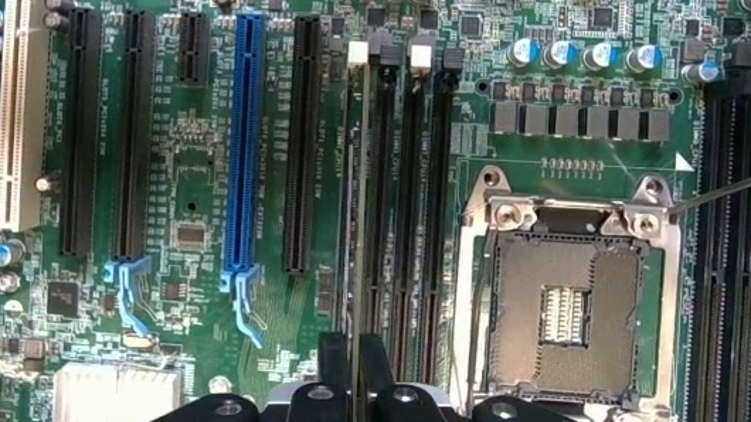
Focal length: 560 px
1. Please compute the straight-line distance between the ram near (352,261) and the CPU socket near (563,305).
Around 7.6 cm.
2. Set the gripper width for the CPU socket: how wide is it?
Around 4.9 cm.
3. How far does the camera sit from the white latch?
Around 18.3 cm.
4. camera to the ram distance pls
Around 20.1 cm.
